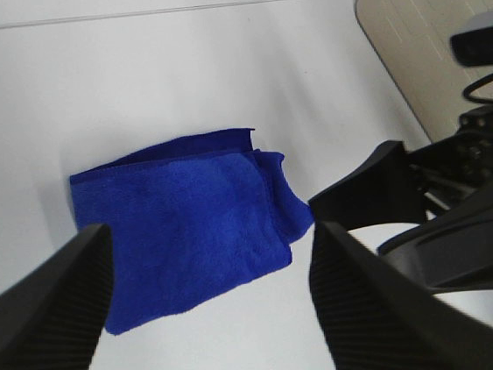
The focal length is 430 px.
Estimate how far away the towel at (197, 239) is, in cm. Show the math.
Physical size ≈ 12.5 cm
Edges: (164, 143), (216, 294)
Size in pixels = √((216 - 164)² + (294 - 143)²) = 160 px
Depth = focal length · physical size / size in pixels = 430 · 12.5 / 160 = 33.6 cm
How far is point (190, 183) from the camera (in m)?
0.304
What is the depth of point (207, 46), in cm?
41.1
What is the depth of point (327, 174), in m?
0.441
